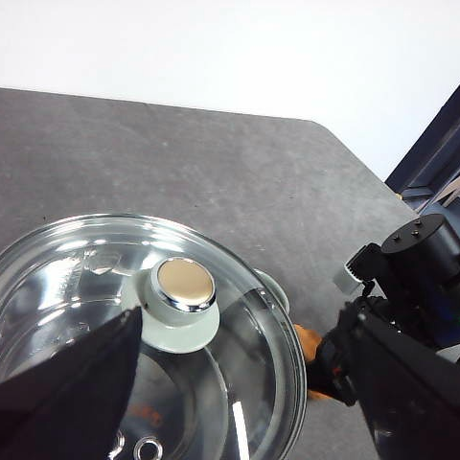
How far should you strafe to line up with the lid @ x=225, y=400? Use millimeters. Answer: Just about 14 mm left.
How far do you have to raise or lower the gripper, in its own frame, to point straight at the lid @ x=225, y=400? Use millimeters. Answer: 204 mm down relative to the gripper axis.
how far ahead along the gripper direction is the lid @ x=225, y=400
Use millimeters. Answer: Something like 194 mm.
